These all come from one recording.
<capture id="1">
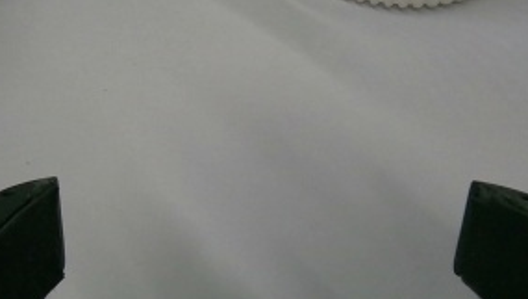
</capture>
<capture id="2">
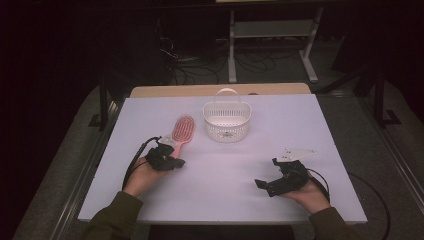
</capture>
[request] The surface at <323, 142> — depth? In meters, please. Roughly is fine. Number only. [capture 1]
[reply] 0.17
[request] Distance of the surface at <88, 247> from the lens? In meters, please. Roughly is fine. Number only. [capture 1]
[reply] 0.15
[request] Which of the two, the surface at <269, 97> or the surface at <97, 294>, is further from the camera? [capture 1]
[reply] surface at <269, 97>
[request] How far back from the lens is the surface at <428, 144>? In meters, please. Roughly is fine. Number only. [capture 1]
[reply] 0.17
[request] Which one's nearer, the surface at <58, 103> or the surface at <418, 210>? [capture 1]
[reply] surface at <418, 210>
